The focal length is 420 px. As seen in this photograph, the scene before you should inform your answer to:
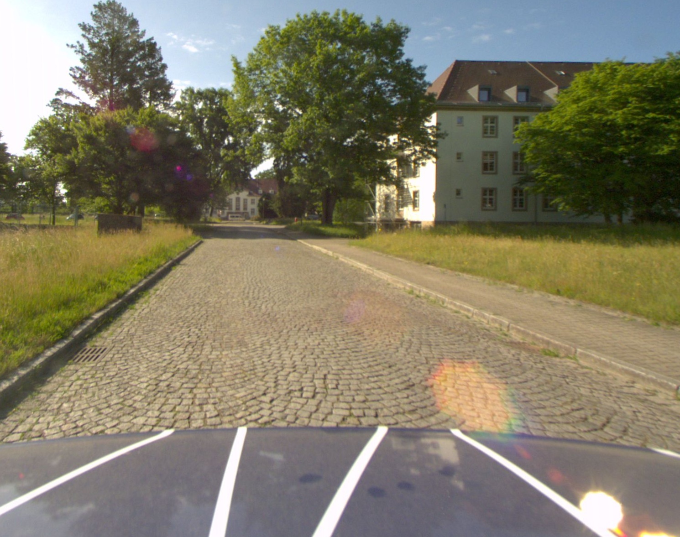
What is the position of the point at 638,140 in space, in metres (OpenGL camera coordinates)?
(21.78, 9.97, -36.84)

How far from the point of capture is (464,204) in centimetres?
4303

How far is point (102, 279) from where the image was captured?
25.7ft

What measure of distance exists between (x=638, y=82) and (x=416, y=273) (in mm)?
28825

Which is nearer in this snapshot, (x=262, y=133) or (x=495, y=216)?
(x=262, y=133)

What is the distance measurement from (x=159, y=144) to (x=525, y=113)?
113 ft

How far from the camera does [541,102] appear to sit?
44.4 meters

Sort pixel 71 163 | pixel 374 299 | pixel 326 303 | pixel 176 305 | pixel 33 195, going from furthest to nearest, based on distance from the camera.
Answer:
pixel 33 195 > pixel 71 163 > pixel 374 299 > pixel 326 303 > pixel 176 305

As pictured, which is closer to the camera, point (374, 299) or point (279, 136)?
point (374, 299)

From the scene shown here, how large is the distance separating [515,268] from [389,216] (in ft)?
142

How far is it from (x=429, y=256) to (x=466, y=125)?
31.5m

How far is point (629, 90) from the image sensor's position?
31952 mm

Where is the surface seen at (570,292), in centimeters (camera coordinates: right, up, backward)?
(395, -36, -877)

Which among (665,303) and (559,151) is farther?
(559,151)

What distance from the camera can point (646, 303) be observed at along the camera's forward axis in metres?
7.94

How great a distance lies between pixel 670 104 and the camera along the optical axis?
3256 centimetres

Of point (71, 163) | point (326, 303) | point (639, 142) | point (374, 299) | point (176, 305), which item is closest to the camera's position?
point (176, 305)

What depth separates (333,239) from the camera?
1130 inches

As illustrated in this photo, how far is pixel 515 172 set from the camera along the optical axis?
144 feet

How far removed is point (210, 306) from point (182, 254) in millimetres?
8846

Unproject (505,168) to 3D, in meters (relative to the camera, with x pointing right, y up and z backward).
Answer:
(14.97, 9.75, -43.56)

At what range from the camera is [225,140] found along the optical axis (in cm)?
6940

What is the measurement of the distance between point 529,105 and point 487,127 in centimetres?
413
